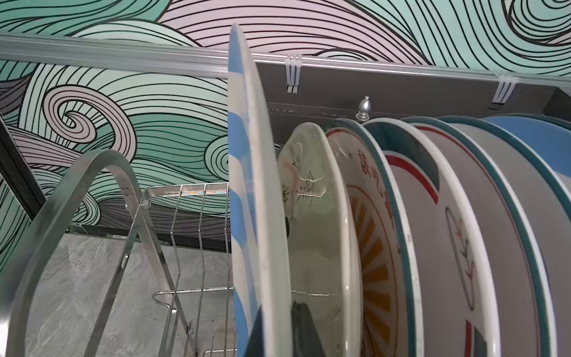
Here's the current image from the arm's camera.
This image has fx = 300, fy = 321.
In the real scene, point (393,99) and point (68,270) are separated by 66.6 centimetres, point to point.
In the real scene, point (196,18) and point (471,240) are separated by 41.1 centimetres, point to point.
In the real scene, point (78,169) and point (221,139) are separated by 33.5 centimetres, point to point.
